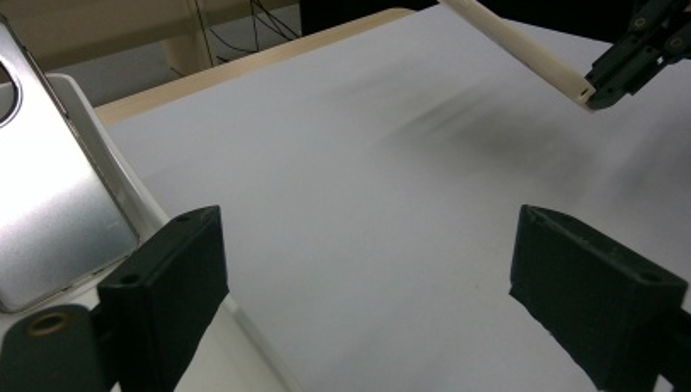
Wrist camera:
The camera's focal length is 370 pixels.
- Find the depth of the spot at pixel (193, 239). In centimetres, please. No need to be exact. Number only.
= 8
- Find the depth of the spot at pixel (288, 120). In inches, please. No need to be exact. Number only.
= 14
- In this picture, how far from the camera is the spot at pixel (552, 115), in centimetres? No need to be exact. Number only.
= 37
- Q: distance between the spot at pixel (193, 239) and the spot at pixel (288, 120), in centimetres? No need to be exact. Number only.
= 30
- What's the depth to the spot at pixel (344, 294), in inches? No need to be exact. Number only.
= 9
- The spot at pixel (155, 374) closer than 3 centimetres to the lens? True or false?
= False.
